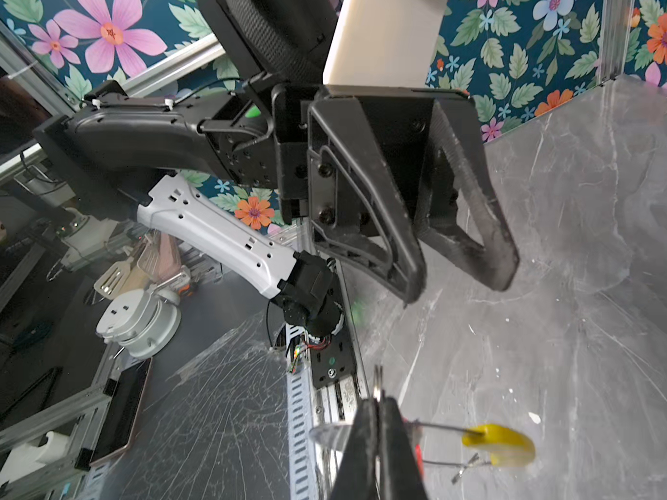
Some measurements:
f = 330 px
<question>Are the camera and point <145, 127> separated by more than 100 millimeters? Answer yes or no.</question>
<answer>yes</answer>
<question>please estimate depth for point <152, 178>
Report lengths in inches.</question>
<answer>Depth: 16.5 inches.</answer>
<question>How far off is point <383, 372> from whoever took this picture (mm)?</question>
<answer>Close to 486 millimeters.</answer>
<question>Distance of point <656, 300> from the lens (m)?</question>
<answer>Looks like 0.365 meters.</answer>
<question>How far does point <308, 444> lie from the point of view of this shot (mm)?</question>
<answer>Estimated at 475 millimeters.</answer>
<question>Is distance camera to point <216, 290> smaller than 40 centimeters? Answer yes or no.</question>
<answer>no</answer>
